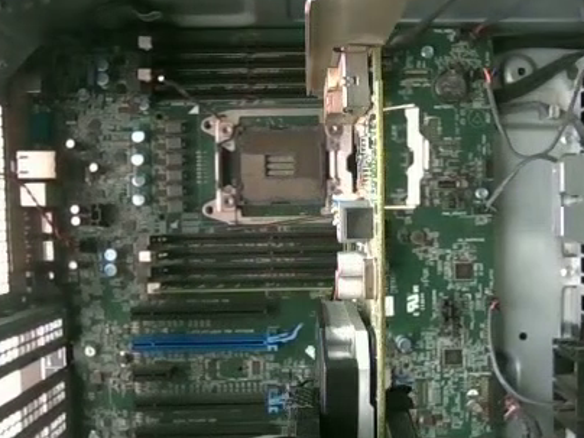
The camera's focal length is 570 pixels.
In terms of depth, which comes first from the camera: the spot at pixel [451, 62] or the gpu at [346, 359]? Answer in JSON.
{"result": "gpu at [346, 359]"}

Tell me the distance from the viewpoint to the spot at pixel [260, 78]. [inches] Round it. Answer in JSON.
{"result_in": 15}

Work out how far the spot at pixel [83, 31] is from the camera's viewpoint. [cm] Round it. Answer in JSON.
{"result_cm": 38}

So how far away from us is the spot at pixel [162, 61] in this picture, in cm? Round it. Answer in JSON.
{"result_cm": 38}

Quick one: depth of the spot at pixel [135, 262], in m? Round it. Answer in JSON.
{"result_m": 0.38}

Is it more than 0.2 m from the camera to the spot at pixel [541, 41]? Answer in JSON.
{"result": true}

